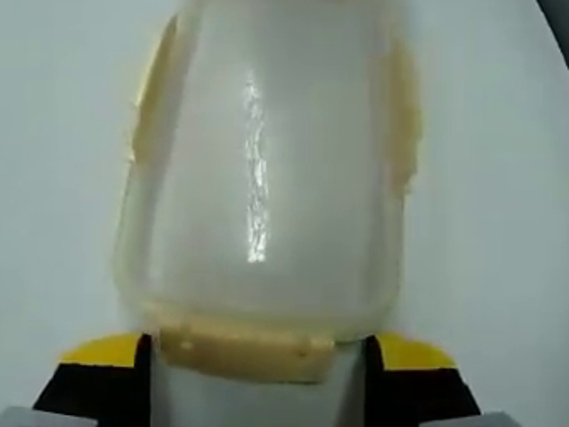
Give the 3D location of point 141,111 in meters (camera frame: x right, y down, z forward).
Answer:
(-0.066, -0.046, 0.148)

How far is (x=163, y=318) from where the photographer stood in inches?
5.15

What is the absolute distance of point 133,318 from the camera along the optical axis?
13.0 cm

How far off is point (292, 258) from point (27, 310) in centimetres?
12.3

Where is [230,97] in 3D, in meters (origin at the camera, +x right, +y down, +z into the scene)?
(-0.024, -0.051, 0.151)

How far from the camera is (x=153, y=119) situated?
14.8cm

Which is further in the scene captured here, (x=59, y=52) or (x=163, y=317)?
(x=59, y=52)

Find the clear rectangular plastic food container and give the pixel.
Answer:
(265, 169)

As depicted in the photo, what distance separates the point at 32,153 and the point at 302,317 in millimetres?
148

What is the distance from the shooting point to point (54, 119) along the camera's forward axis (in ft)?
0.479

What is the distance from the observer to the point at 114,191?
140 mm

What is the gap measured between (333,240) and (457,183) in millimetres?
65

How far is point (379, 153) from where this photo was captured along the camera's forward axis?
14.9 cm

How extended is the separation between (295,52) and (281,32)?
0.047ft

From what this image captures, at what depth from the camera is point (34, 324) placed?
12.6 cm

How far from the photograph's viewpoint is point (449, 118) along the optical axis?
0.511 feet

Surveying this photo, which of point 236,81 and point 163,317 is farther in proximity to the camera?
point 236,81
